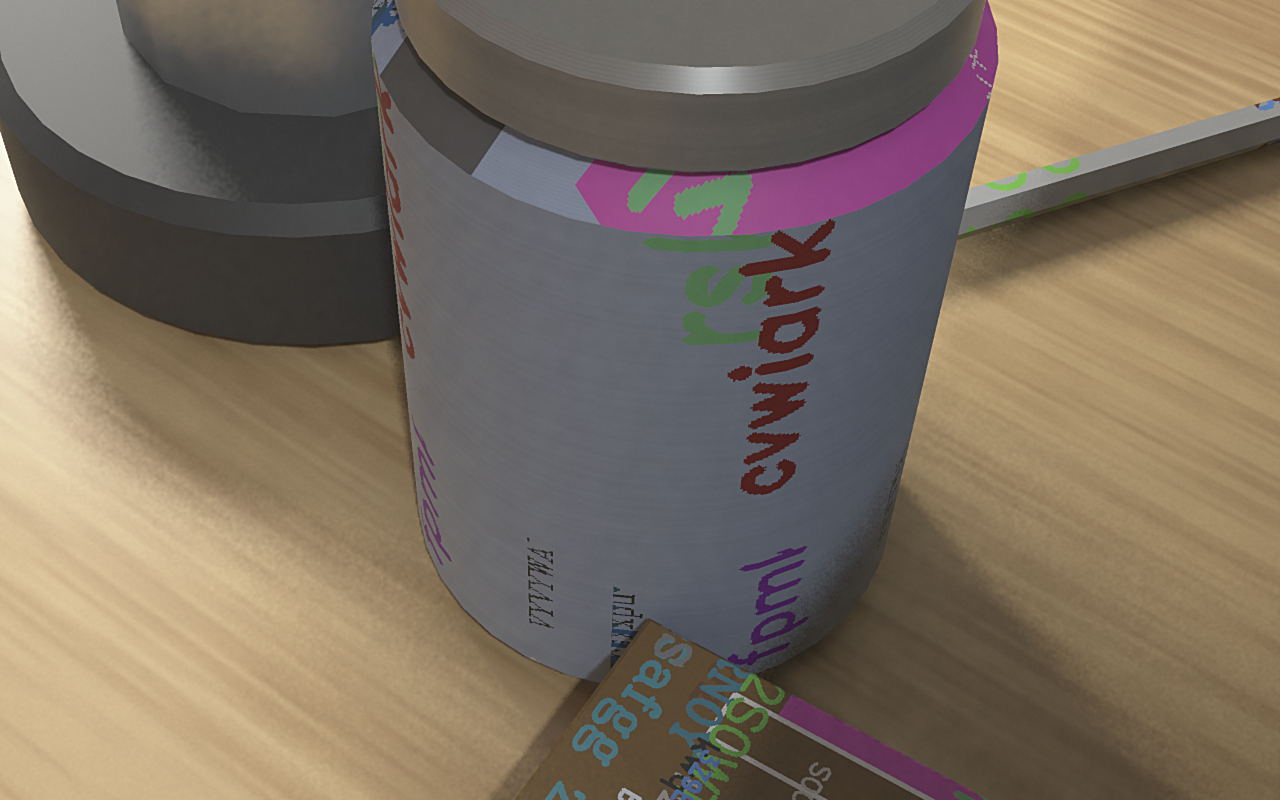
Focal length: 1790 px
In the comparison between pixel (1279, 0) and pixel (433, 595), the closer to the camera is pixel (433, 595).
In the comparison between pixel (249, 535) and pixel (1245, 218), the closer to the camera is pixel (249, 535).
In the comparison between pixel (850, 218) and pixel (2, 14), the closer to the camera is pixel (850, 218).
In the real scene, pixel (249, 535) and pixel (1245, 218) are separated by 206 mm, point to point.
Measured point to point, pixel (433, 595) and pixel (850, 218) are 118 mm apart.
